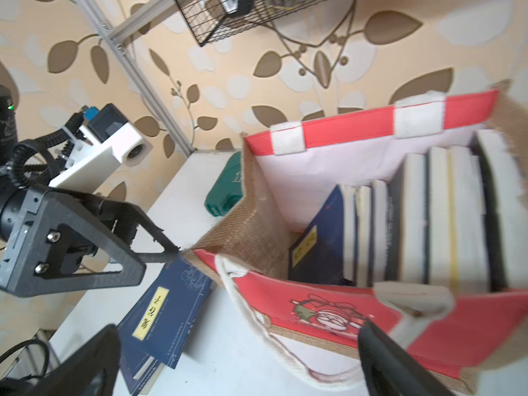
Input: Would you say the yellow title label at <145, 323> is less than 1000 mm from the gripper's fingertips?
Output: Yes.
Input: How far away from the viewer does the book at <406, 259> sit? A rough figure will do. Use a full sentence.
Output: The distance between the camera and the book at <406, 259> comes out to 185 mm.
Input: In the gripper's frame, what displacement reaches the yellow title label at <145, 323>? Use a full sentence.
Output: Measured from the fingertips in the gripper frame, the yellow title label at <145, 323> lies 177 mm left, 313 mm down and 252 mm forward.
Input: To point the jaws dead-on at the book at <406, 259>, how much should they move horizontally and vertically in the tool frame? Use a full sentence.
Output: The alignment correction needed for the book at <406, 259> in gripper coordinates is 135 mm right and 31 mm down.
